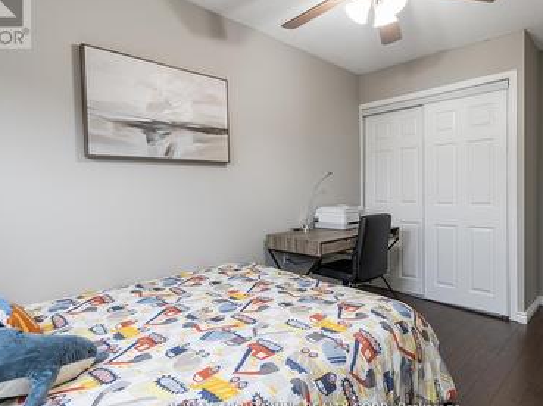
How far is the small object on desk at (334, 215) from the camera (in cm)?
312.1
